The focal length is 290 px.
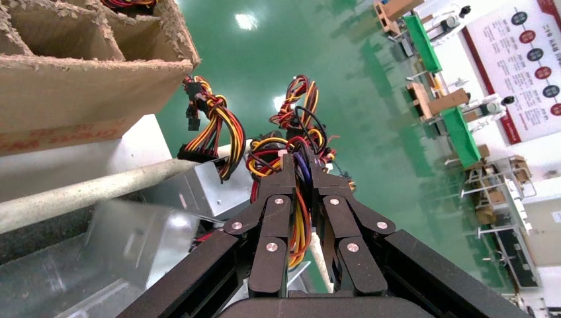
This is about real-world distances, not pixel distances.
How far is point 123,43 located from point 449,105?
5472 mm

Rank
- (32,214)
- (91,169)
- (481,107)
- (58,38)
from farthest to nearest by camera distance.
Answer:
1. (481,107)
2. (91,169)
3. (58,38)
4. (32,214)

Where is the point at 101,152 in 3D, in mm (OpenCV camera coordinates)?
(-333, -19, 528)

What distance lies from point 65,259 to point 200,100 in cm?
33.0

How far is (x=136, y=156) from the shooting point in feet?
1.886

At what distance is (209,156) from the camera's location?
1.306 feet

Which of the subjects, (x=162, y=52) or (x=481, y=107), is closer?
(x=162, y=52)

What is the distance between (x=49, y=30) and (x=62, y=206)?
0.214m

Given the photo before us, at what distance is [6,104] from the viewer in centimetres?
29.4

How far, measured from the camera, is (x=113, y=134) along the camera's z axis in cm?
52.5

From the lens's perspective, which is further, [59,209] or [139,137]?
[139,137]

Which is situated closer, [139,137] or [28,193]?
[28,193]

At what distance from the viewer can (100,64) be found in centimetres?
31.3

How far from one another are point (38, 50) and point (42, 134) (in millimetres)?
111

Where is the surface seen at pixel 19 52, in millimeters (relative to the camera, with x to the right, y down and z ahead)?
(-257, -108, 280)

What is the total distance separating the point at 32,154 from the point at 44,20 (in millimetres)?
230

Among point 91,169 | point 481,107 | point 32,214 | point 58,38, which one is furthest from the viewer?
point 481,107

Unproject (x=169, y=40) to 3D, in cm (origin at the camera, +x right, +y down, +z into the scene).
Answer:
(-16.9, -18.2, 42.6)

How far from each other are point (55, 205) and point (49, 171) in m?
0.225

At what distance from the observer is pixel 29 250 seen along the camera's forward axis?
409mm

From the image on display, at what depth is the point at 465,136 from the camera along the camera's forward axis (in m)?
4.793

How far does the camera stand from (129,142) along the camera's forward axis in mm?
574

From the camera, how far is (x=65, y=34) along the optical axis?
14.01 inches
